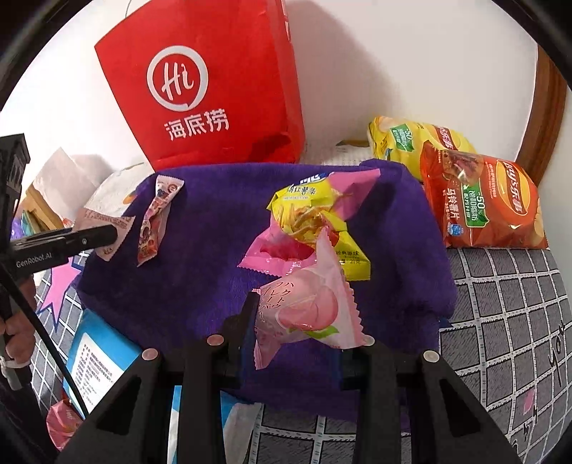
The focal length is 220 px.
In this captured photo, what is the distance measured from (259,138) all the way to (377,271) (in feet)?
0.609

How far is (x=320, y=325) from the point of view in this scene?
7.8cm

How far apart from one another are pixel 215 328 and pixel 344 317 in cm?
12.0

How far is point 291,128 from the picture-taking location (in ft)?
0.740

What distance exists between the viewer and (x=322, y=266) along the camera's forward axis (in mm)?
96

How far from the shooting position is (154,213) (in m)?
0.219

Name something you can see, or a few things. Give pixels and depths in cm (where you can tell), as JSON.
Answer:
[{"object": "grey checked sheet", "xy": [501, 321]}, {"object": "slim white-and-pink packet", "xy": [157, 221], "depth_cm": 22.0}, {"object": "pale pink packet", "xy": [121, 227], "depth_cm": 16.4}, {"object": "purple towel", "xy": [214, 268], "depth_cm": 19.2}, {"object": "yellow chip bag", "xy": [410, 142], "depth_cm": 21.2}, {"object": "pink peach packet", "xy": [307, 310], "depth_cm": 8.6}]

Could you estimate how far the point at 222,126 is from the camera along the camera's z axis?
0.216 meters

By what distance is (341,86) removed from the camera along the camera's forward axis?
26.0cm

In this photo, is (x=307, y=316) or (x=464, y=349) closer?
(x=307, y=316)

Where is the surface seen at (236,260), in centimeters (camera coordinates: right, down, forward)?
(-4.9, 1.5, 19.4)

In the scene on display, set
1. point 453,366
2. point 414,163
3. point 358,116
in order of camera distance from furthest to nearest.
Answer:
point 358,116, point 414,163, point 453,366

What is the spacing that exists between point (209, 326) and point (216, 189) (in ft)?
0.526

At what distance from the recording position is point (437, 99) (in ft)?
0.767

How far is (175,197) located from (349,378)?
0.277m

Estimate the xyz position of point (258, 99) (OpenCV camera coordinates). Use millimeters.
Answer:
(-33, -146, 188)

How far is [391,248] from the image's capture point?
0.168m

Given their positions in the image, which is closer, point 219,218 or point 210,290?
point 210,290
